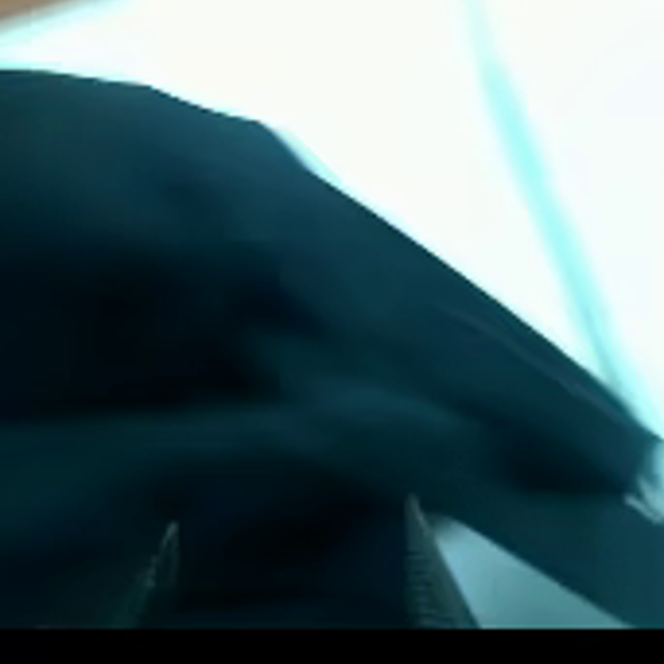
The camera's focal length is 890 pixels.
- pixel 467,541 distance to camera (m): 0.168
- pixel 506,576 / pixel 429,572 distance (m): 0.024
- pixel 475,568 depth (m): 0.155
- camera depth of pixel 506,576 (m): 0.151
